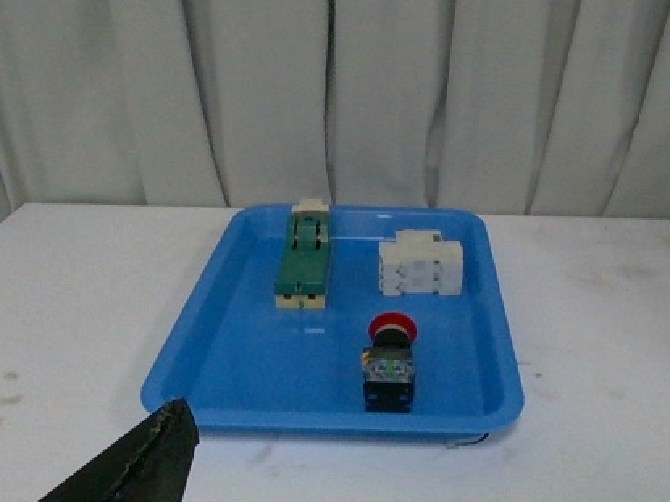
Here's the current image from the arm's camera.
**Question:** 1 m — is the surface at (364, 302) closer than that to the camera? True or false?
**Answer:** true

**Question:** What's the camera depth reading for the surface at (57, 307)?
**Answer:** Estimated at 0.592 m.

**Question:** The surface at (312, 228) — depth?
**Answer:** Its depth is about 0.623 m.

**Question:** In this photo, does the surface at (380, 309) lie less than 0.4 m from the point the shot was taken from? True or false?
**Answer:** false

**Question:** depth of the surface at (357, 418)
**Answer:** Its depth is about 0.414 m.

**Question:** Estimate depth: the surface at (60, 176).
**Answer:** Close to 0.742 m.

